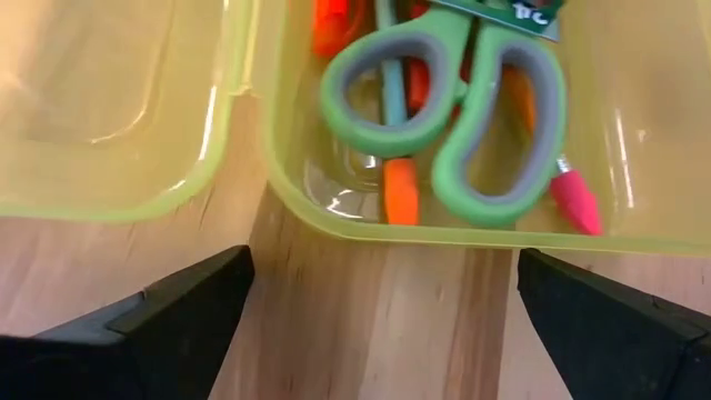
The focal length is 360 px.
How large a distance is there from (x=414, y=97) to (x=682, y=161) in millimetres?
127

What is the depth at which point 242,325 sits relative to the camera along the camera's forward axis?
0.108 meters

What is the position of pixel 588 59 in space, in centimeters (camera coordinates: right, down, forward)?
(10.1, -6.3, 15.6)

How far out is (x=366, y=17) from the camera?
126mm

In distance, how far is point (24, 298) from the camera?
101mm

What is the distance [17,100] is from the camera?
113mm

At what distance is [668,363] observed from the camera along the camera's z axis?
0.061m

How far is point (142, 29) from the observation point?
12.6cm

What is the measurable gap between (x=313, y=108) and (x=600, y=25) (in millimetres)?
140

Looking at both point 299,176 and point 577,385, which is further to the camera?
point 299,176

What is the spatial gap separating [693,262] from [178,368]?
18.1cm

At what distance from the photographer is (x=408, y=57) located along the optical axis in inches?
4.48

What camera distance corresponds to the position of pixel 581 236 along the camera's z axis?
0.411ft

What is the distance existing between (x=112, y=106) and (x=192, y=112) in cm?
2.5

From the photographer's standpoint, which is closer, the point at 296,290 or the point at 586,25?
the point at 296,290

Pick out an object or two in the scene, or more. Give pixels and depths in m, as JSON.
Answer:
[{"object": "orange marker", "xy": [400, 183], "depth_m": 0.109}]

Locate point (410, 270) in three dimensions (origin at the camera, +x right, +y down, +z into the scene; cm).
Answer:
(1.8, 2.3, 12.1)

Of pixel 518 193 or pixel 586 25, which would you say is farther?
pixel 586 25
